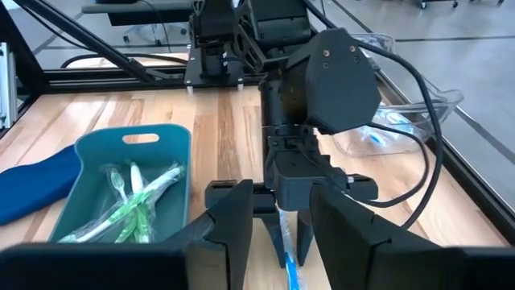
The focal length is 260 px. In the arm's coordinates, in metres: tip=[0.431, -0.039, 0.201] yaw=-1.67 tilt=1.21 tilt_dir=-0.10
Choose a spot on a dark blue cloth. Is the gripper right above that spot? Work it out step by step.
Dark blue cloth: pixel (36, 184)
Where the gripper would land: below the picture
Offset right in the picture ≈ -0.315 m
Offset up in the picture ≈ 0.163 m
Picture right, in the arm's axes = (cos(yaw), sin(yaw)) = (cos(-1.67), sin(-1.67)) = (-0.099, -0.995)
Picture up, in the arm's axes = (-sin(yaw), cos(yaw)) = (0.995, -0.099)
Move = offset right × picture right + offset up × picture up = -0.315 × (-0.099, -0.995) + 0.163 × (0.995, -0.099) = (0.193, 0.297) m
Goal = tip + move = (0.431, -0.039) + (0.193, 0.297) = (0.624, 0.258) m
Length of the move = √(0.193² + 0.297²) = 0.354 m
Lined up (within 0.02 m)? 0.354 ≥ 0.02, so no
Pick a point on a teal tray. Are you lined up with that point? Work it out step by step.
Teal tray: pixel (102, 149)
Where the gripper would land: below the picture
Offset right in the picture ≈ -0.215 m
Offset up in the picture ≈ 0.186 m
Picture right, in the arm's axes = (cos(yaw), sin(yaw)) = (cos(-1.67), sin(-1.67)) = (-0.099, -0.995)
Picture up, in the arm's axes = (-sin(yaw), cos(yaw)) = (0.995, -0.099)
Move = offset right × picture right + offset up × picture up = -0.215 × (-0.099, -0.995) + 0.186 × (0.995, -0.099) = (0.206, 0.196) m
Goal = tip + move = (0.431, -0.039) + (0.206, 0.196) = (0.637, 0.157) m
Length of the move = √(0.206² + 0.196²) = 0.284 m
Lined up (within 0.02 m)? 0.284 ≥ 0.02, so no
